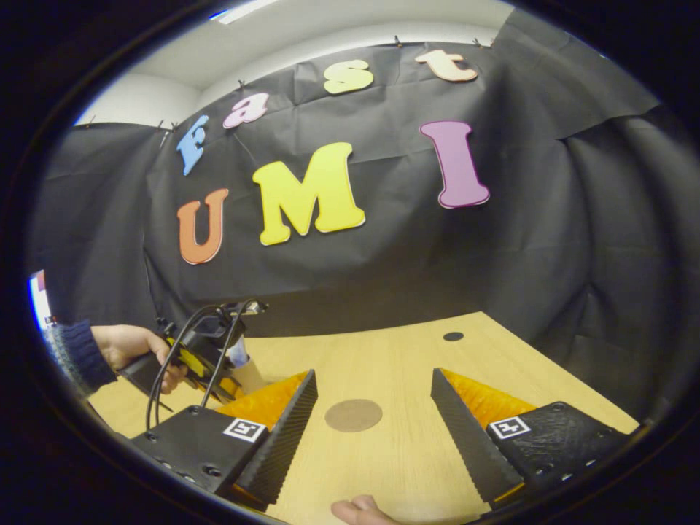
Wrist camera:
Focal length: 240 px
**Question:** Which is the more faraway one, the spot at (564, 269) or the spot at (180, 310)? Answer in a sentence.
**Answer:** The spot at (180, 310) is more distant.

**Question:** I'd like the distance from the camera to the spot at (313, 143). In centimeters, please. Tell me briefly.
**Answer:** Depth: 69.6 centimetres.

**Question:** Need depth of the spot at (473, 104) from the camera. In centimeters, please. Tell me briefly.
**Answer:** Approximately 52.8 centimetres.

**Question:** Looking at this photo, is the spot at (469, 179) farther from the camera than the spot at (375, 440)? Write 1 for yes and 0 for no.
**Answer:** 1

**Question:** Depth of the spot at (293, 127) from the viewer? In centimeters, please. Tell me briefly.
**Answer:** Roughly 72.4 centimetres.

